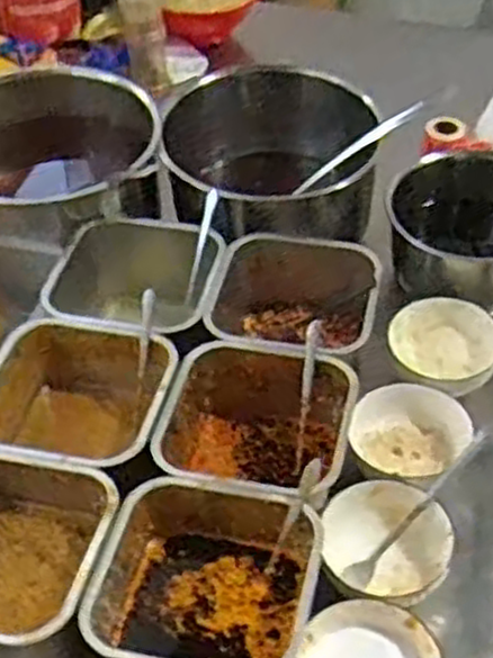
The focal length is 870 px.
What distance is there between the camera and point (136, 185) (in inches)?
39.83

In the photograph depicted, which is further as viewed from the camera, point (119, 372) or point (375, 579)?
point (119, 372)

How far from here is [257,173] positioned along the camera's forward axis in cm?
104.4

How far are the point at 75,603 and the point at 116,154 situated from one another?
23.78 inches

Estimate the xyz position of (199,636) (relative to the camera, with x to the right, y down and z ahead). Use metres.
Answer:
(-0.036, 0.238, 0.657)

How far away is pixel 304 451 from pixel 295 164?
1.212 feet

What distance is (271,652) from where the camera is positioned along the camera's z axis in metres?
0.65

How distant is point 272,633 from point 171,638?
0.258ft

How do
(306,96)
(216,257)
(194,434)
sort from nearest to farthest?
1. (194,434)
2. (216,257)
3. (306,96)

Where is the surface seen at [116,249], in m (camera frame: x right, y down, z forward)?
(-0.143, -0.087, 0.999)

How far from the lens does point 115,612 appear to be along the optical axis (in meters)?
0.66

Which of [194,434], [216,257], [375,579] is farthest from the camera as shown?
[216,257]

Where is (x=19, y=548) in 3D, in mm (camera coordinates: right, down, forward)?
(-186, 182, 718)

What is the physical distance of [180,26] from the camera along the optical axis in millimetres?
1406

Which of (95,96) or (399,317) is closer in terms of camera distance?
(399,317)

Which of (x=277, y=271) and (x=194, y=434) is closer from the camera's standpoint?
(x=194, y=434)

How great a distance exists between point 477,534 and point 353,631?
17.2 cm

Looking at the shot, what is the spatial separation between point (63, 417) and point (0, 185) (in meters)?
0.37

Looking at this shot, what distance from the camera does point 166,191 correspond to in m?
1.03

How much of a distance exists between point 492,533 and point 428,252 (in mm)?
331

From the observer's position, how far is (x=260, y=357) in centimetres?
81.9

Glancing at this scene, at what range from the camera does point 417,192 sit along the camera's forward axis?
3.140 feet

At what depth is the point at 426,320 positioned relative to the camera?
0.93m
